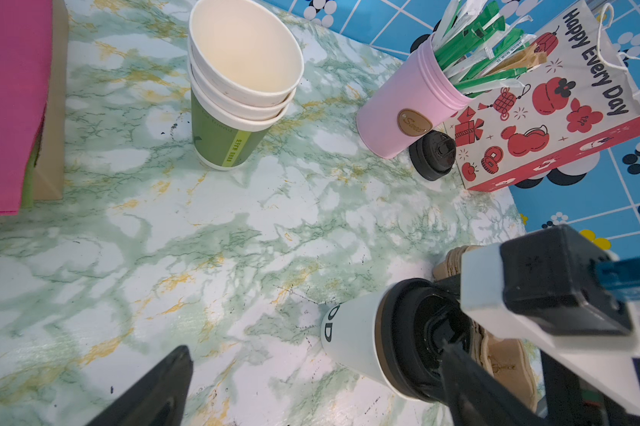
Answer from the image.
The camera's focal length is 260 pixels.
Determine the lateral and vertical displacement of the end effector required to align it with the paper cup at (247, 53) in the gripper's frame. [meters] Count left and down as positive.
[+0.060, -0.107]
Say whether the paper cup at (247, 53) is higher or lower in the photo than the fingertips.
higher
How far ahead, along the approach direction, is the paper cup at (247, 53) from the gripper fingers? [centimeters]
21.6
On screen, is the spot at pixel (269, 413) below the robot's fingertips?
yes
